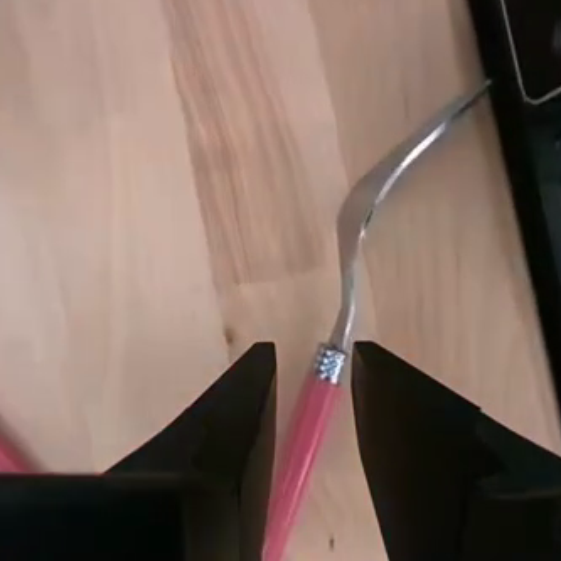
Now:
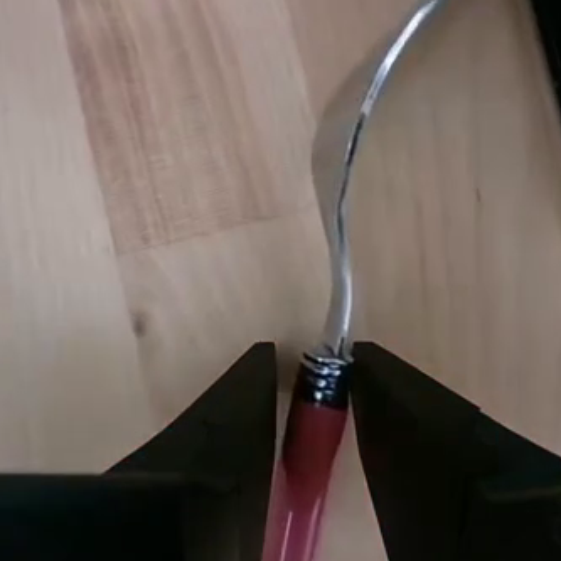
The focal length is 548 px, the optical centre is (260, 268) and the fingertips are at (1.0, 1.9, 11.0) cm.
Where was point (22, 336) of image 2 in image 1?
[147, 339]
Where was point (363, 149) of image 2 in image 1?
[378, 222]
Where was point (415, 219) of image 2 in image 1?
[414, 275]
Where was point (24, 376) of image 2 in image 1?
[147, 366]
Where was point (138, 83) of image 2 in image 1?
[237, 179]
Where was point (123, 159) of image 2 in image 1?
[224, 227]
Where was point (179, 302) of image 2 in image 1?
[258, 321]
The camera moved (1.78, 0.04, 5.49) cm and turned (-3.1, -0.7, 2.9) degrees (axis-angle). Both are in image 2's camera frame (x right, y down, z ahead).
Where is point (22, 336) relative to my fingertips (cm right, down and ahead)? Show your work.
Same point in image 1: (147, 339)
Lens distortion: small
Corrected for the turn = (147, 339) rotated by (3.1, 0.7, -2.9) degrees = (158, 314)
Shift in x = 158 - 22 = 136 px
Pixels from centre = 158 - 260 = -102 px
Depth = (focal length × move right - pixels from centre × move ahead) / shift = (548 × 1.78 - (-102) × 5.49) / 136 = (975.44 - (-559.98)) / 136 = 1535.42 / 136 = 11.3 cm
Right of the camera = (x - centre x) × depth / focal length = (22 - 260) × 11.3 / 548 = -4.9 cm
Down from the camera = (y - centre y) × depth / focal length = (336 - 268) × 11.3 / 548 = 1.4 cm
Offset = (right, down, depth) - fingertips = (-4.9, 1.4, 11.3) - (1.0, 1.9, 11.0) = (-5.9, -0.5, 0.3) cm
If I closed now, would that point be between the fingertips? no
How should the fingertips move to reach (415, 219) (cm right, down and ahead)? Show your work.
Same point in image 1: (414, 275)
Lens distortion: small
Corrected for the turn = (414, 275) rotated by (3.1, 0.7, -2.9) degrees = (421, 237)
Shift in y = 237 - 219 = 18 px
Pixels from centre = 237 - 268 = -31 px
Depth = (focal length × move down - pixels from centre × move ahead) / shift = (548 × 0.04 - (-31) × 5.49) / 18 = (21.92 - (-170.19)) / 18 = 192.11 / 18 = 10.7 cm
Right of the camera = (x - centre x) × depth / focal length = (415 - 260) × 10.7 / 548 = 3.0 cm
Down from the camera = (y - centre y) × depth / focal length = (219 - 268) × 10.7 / 548 = -1.0 cm
Offset = (right, down, depth) - fingertips = (3.0, -1.0, 10.7) - (1.0, 1.9, 11.0) = (2.0, -2.9, -0.3) cm
If I closed now, would that point be between the fingertips? no
